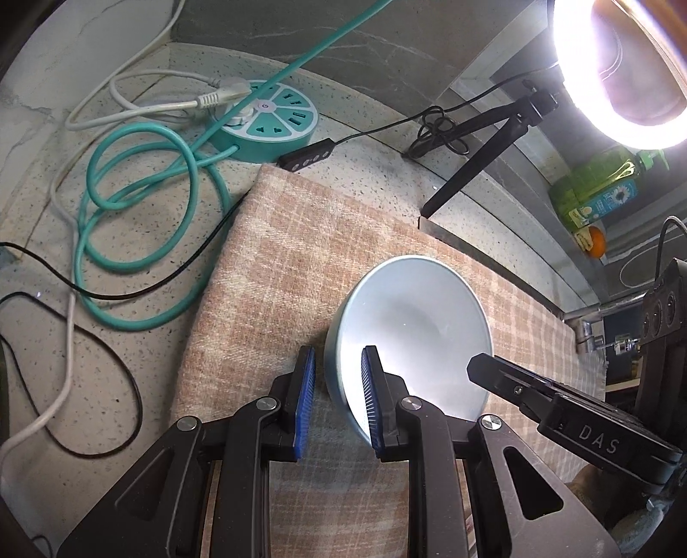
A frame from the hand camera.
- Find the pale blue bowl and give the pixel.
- (416, 317)
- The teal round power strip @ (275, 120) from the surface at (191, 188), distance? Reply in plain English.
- Measured point to point, the teal round power strip @ (275, 120) and the surface at (191, 188) are 11.9 centimeters apart.
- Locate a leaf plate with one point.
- I don't see the leaf plate anywhere in the frame.
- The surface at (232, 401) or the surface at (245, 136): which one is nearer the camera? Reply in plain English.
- Looking at the surface at (232, 401) and the surface at (245, 136), the camera sits closer to the surface at (232, 401).
